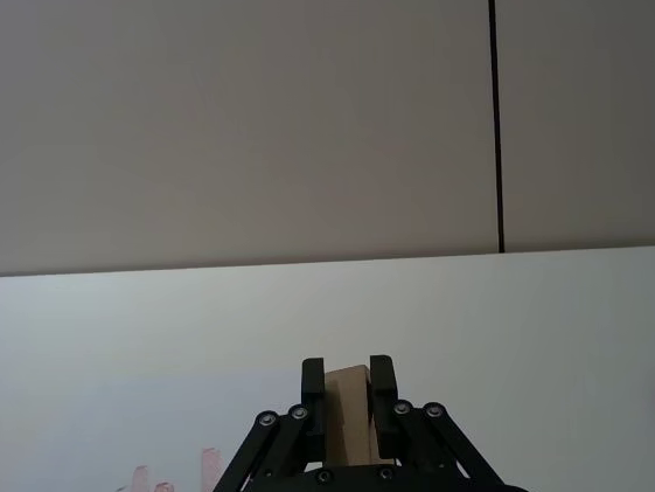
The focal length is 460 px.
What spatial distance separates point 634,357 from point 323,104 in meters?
0.322

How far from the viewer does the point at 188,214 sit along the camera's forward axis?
0.514 metres

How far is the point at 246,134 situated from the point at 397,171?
15.2 cm

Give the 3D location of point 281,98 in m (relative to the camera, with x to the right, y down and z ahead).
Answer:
(-0.042, -0.137, 0.429)

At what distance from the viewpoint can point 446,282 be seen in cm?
42.0

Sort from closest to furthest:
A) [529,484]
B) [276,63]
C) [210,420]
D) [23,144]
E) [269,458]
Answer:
[269,458] < [529,484] < [210,420] < [276,63] < [23,144]

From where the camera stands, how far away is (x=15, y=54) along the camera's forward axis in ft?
1.535

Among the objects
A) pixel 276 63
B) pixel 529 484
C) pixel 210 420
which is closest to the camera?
pixel 529 484

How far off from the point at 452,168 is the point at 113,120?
34.9cm

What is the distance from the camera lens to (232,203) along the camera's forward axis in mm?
494

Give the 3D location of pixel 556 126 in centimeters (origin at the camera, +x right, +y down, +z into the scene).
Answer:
(19.3, -10.0, 38.0)

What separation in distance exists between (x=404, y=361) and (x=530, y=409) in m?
0.095

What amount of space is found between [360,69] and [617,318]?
29.2 cm

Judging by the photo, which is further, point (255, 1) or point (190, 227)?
point (190, 227)

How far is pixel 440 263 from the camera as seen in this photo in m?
0.442

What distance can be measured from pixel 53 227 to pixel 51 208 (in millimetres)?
27

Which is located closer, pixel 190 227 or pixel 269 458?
pixel 269 458

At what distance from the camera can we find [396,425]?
0.463ft

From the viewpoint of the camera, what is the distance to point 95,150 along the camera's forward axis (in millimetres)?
505

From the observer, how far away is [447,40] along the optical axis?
0.373 m

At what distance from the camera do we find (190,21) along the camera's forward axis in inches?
16.43

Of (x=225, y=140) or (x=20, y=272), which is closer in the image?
(x=225, y=140)

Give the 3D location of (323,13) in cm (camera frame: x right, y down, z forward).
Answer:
(-0.3, -19.5, 38.7)
